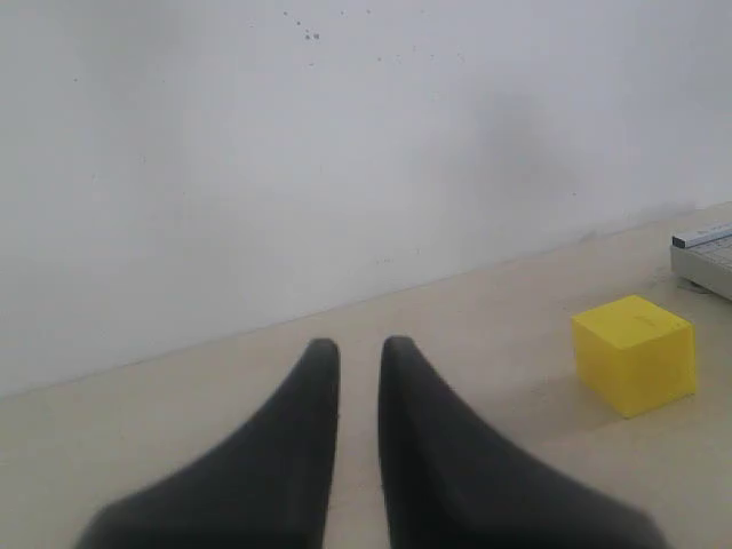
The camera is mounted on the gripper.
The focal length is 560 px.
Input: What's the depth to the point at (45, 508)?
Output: about 46.0 cm
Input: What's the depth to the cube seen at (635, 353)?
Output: about 40.4 cm
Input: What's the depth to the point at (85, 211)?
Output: about 61.5 cm
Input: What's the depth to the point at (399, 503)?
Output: about 8.8 cm
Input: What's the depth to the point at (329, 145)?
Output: about 63.3 cm
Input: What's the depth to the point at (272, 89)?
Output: about 60.5 cm
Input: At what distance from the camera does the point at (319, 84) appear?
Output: about 61.1 cm
